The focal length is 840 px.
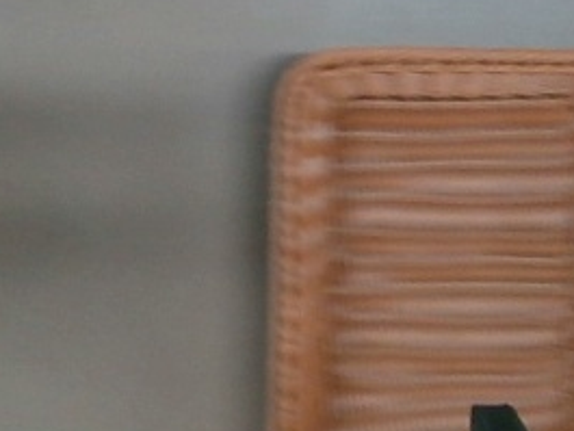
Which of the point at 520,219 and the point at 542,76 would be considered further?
the point at 520,219

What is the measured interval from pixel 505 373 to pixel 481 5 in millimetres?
257

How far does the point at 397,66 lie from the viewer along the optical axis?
505 millimetres

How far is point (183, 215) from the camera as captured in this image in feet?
1.90

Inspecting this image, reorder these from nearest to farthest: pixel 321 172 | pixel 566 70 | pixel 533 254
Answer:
1. pixel 566 70
2. pixel 321 172
3. pixel 533 254

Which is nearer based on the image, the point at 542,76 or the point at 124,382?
the point at 542,76

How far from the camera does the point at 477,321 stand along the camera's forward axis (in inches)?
23.41

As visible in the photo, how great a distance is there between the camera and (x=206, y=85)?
55.8 cm

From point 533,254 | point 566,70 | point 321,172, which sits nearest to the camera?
point 566,70

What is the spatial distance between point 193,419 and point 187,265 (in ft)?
0.36

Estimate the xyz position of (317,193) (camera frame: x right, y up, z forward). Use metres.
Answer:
(0.019, 0.015, 0.543)

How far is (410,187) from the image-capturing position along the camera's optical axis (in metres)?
0.57

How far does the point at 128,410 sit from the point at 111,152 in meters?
0.18

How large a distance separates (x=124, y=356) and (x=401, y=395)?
19.6 cm

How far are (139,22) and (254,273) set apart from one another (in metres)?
0.19

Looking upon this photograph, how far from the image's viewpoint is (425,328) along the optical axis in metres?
0.59

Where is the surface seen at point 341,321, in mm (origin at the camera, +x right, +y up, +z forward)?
(37, -72, 589)

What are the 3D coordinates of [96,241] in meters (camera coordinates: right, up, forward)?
(-0.131, -0.017, 0.581)

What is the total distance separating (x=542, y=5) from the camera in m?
0.55

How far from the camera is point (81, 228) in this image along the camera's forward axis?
1.900 feet

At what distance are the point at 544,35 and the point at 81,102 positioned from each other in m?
0.32

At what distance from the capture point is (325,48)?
0.55 metres

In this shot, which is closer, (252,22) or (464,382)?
(252,22)
